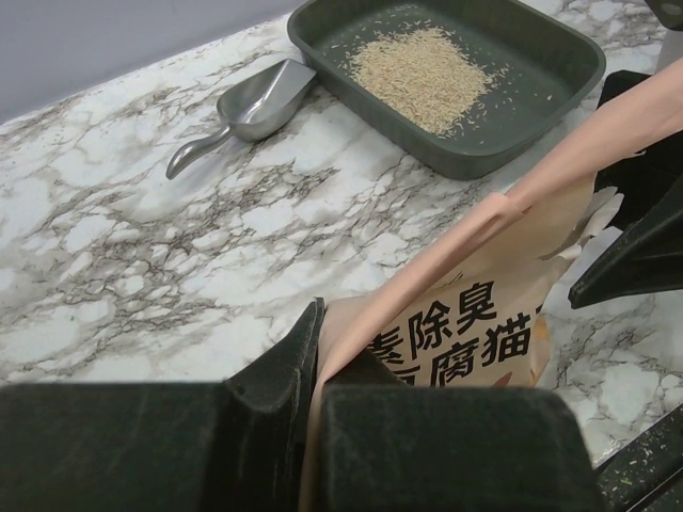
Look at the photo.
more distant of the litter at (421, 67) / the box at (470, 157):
the litter
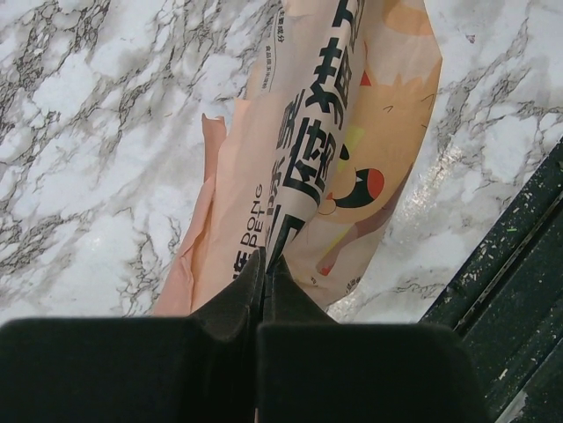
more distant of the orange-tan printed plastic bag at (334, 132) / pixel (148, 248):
pixel (148, 248)
